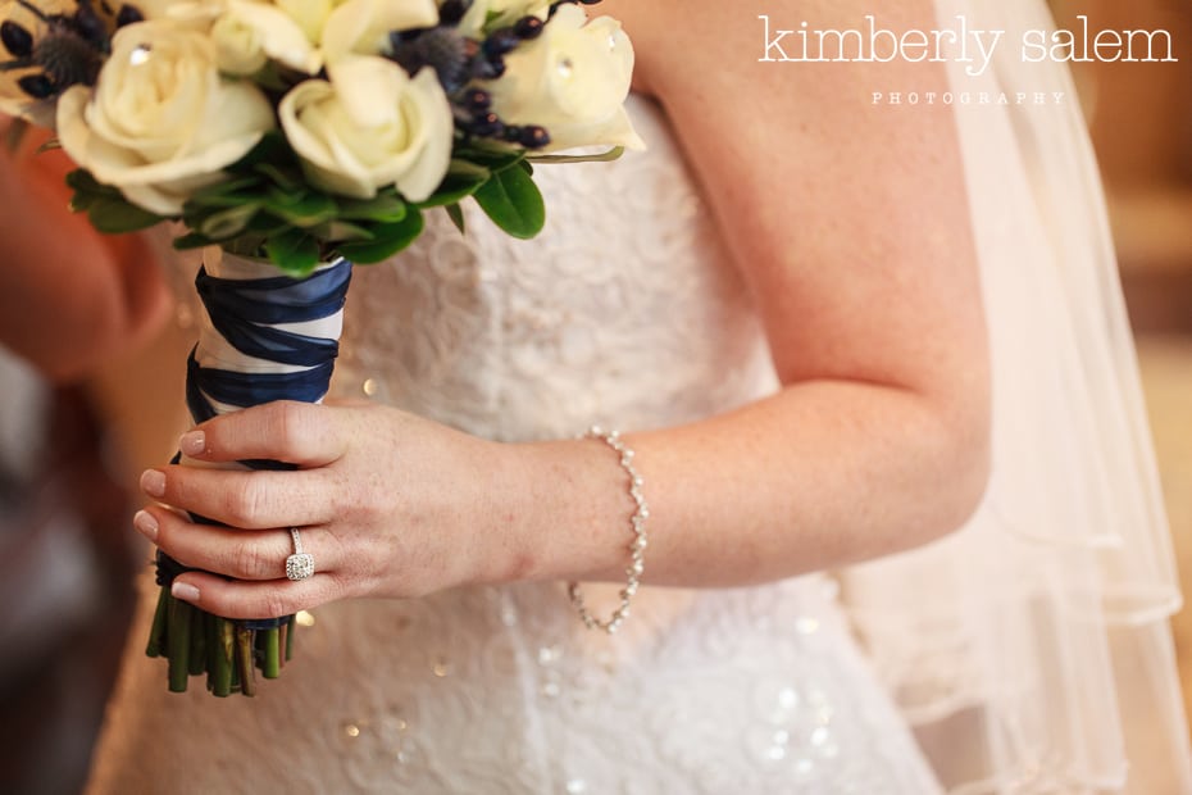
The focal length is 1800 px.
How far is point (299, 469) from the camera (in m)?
0.574
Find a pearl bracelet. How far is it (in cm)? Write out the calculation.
Position in the image: (633, 544)
Opposite edges: (610, 634), (618, 434)
Span in the image = √((618 - 610)² + (634 - 434)²) = 200 px
True span ≈ 7.3 cm
Depth = focal length · true span / span in the image = 1800 · 7.3 / 200 = 65.7 cm
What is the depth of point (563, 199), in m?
0.710
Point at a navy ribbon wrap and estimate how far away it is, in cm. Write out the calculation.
Position in the image: (265, 344)
Opposite edges: (168, 582), (289, 277)
Span in the image = √((289 - 168)² + (582 - 277)²) = 328 px
True span ≈ 10.4 cm
Depth = focal length · true span / span in the image = 1800 · 10.4 / 328 = 57.1 cm
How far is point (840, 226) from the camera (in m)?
0.673
